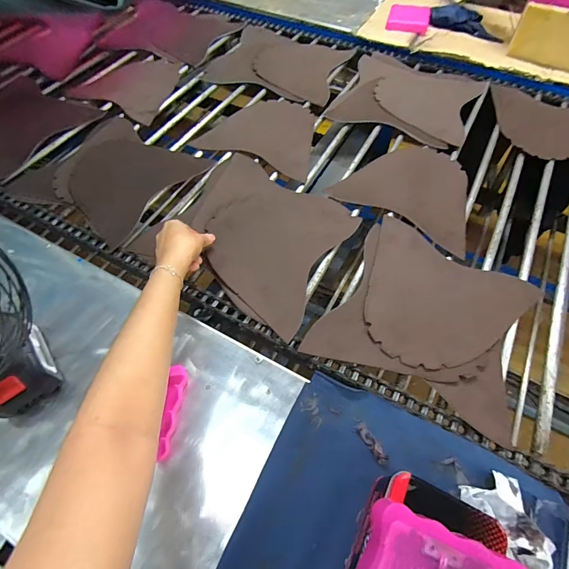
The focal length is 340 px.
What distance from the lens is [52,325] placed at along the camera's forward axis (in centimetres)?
47.0

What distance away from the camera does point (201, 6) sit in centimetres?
103.3

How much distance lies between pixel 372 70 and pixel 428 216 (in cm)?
45.5

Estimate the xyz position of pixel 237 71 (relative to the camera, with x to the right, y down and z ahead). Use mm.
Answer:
(-116, -525, 847)

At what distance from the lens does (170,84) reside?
2.751ft

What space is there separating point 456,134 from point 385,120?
148 millimetres

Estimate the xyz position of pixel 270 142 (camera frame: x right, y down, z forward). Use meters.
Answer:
(-0.029, -0.297, 0.721)

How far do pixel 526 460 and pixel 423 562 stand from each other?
0.258 meters

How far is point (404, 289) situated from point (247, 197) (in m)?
0.317

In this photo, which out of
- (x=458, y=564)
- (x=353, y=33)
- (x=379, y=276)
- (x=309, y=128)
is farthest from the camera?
(x=353, y=33)

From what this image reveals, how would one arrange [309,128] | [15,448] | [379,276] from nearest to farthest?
[15,448] → [379,276] → [309,128]

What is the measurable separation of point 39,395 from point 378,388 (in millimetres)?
420

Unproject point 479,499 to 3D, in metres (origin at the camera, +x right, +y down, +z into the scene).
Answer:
(0.190, 0.209, 0.336)

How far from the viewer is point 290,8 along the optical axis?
1.022 metres

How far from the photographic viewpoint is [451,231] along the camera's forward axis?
23.23 inches

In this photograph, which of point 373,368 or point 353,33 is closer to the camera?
point 373,368

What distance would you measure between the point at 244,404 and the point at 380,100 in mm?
711

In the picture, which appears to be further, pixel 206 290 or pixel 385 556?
pixel 206 290

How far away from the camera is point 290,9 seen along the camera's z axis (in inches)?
40.27

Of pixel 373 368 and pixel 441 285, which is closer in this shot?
pixel 373 368

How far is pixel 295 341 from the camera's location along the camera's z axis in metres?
0.488

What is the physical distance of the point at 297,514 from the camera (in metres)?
0.364

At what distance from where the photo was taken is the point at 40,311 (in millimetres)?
479
